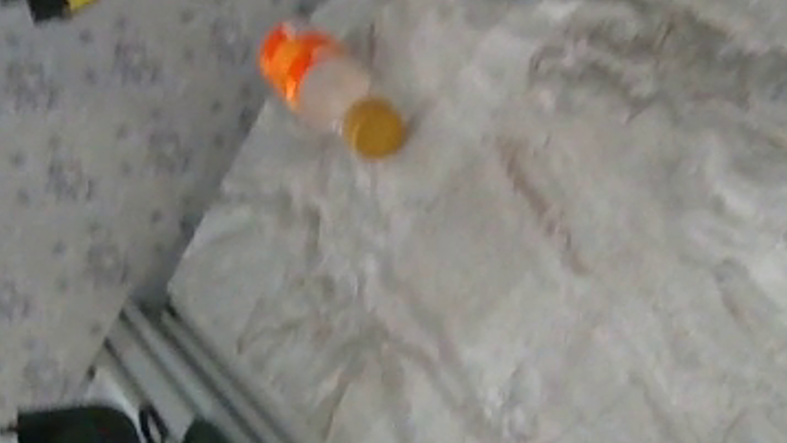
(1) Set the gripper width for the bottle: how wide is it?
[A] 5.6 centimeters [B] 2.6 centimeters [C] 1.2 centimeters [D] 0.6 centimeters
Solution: [A] 5.6 centimeters
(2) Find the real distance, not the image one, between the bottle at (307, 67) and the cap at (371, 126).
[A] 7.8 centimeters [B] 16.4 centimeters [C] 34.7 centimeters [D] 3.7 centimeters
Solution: [A] 7.8 centimeters
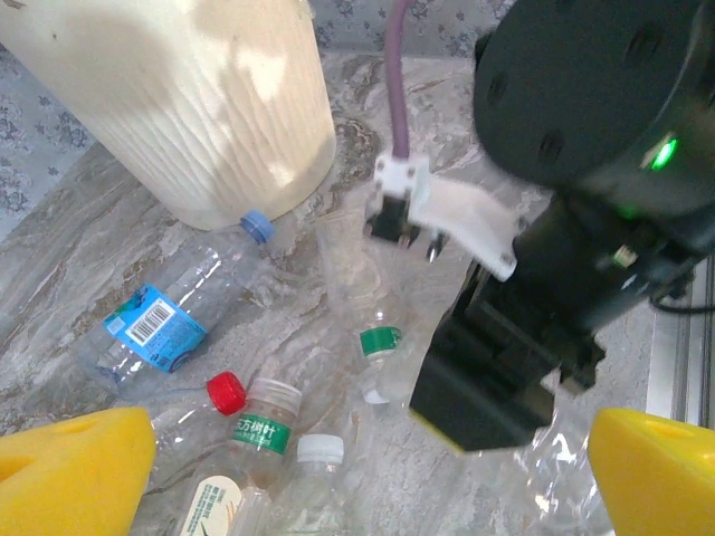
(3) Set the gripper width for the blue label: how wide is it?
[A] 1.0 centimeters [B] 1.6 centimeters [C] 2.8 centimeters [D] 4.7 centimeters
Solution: [D] 4.7 centimeters
